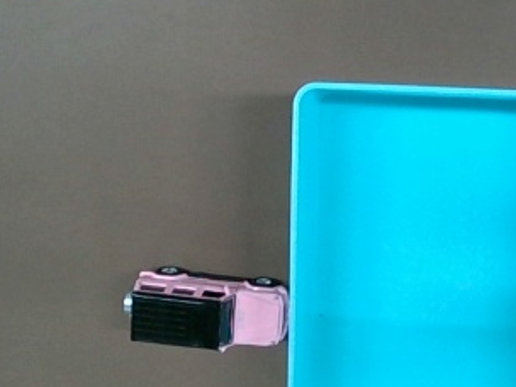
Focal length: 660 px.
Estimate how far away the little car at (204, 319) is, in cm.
55.0
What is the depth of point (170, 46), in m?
0.516
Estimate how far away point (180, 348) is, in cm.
56.9
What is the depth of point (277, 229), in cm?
54.4
